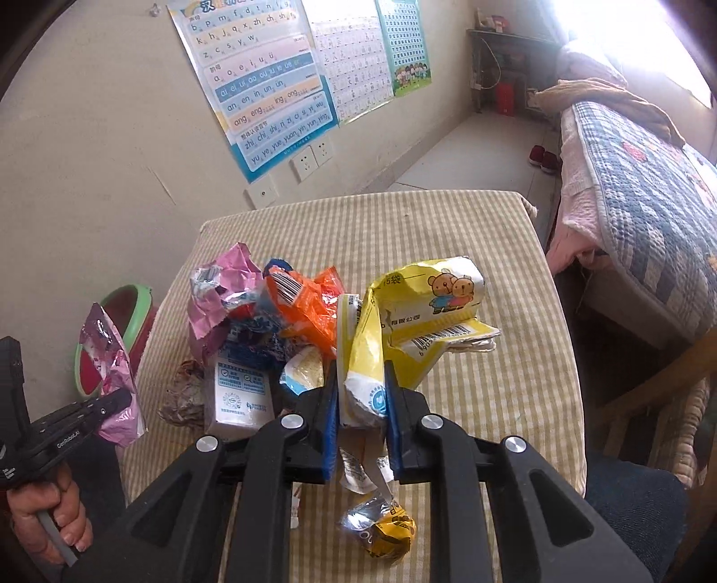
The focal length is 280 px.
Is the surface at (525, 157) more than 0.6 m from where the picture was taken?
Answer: yes
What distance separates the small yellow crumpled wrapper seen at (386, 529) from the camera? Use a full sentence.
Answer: In this image, the depth of the small yellow crumpled wrapper seen at (386, 529) is roughly 0.14 m.
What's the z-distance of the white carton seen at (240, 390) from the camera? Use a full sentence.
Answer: The white carton seen at (240, 390) sits 0.19 m from the camera.
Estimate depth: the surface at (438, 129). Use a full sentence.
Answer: The depth of the surface at (438, 129) is 1.33 m.
